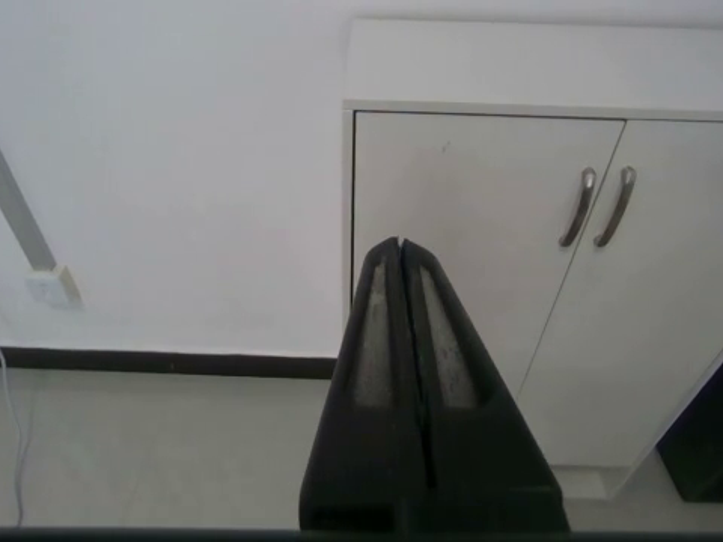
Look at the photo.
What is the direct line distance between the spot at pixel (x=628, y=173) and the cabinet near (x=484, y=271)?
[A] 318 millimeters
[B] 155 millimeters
[B] 155 millimeters
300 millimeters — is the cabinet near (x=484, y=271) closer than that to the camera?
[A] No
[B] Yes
[A] No
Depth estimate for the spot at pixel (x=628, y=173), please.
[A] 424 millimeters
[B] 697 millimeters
[A] 424 millimeters
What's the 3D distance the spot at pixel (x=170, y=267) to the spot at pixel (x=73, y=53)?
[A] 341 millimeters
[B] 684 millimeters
[A] 341 millimeters
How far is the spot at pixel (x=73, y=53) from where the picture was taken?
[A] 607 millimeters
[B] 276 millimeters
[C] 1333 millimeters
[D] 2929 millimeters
[A] 607 millimeters
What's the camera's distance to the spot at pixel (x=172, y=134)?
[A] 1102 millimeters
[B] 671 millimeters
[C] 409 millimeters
[B] 671 millimeters
